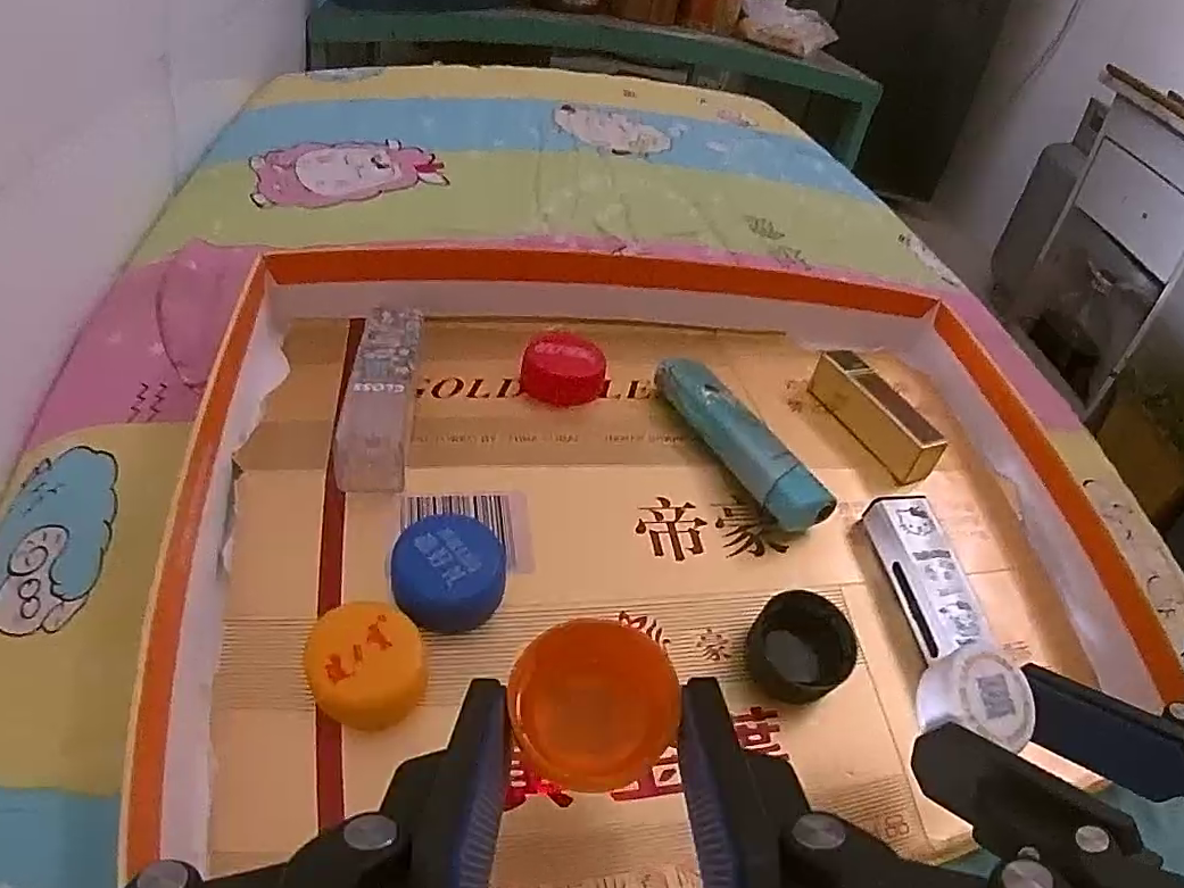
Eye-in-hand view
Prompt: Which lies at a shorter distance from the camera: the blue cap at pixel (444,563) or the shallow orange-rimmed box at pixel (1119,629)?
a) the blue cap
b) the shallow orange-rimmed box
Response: a

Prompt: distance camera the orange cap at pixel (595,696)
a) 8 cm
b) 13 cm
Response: b

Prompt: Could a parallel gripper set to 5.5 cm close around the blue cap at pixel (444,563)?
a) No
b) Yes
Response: b

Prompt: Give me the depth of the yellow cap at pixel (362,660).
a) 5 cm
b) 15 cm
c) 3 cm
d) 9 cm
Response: b

